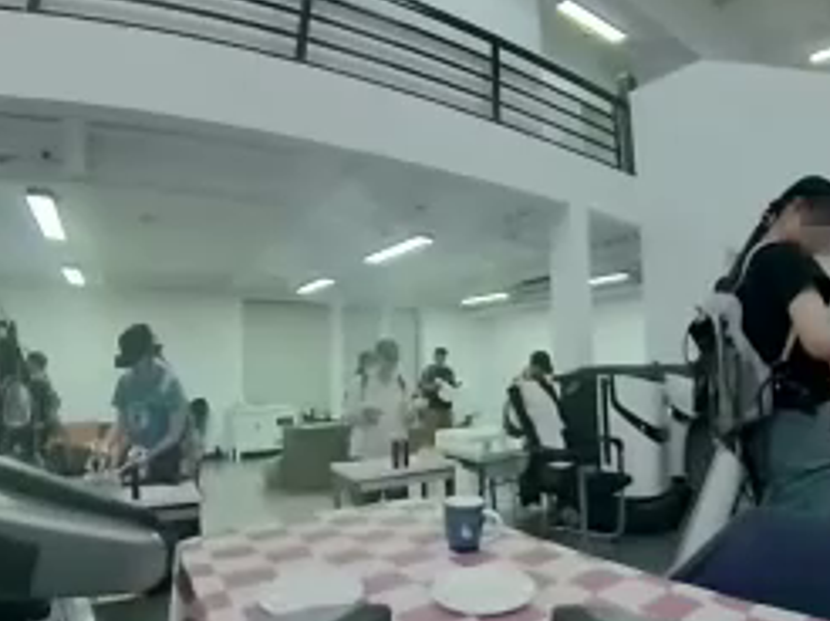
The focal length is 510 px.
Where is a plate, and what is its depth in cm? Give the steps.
Pixel: (477, 592)
Edge pixels: (433, 590), (534, 590)
Size in the image = 534 - 433 = 101 px
Physical size ≈ 14.9 cm
Distance = focal length * physical size / size in the image = 510 * 14.9 / 101 = 75.2 cm
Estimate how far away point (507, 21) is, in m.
3.813
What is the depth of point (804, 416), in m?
1.207
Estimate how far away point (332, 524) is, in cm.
105.8
